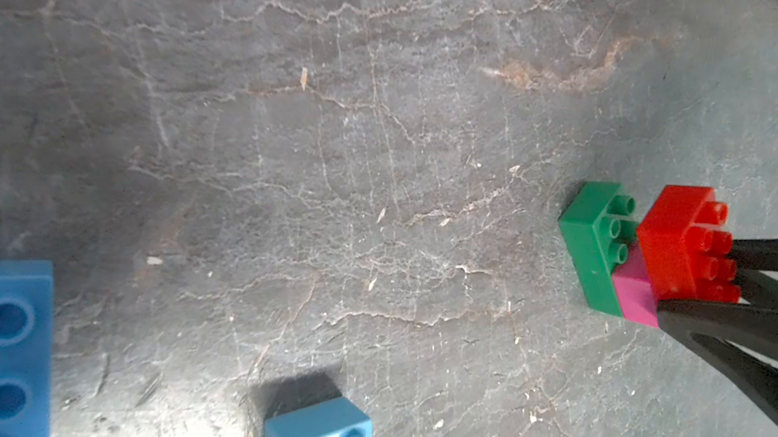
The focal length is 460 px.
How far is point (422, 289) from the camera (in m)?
0.19
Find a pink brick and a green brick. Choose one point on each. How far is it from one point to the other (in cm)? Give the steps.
Pink brick: pixel (631, 279), depth: about 22.8 cm
Green brick: pixel (599, 231), depth: about 22.6 cm
Gap in the image plane: about 2.9 cm
Depth gap = 22.8 - 22.6 = 0.2 cm
Total distance = sqrt(gap in the image plane^2 + depth gap^2) = sqrt(2.9^2 + 0.2^2) = 2.9 cm
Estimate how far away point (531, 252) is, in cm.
22.4
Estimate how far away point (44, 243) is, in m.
0.11
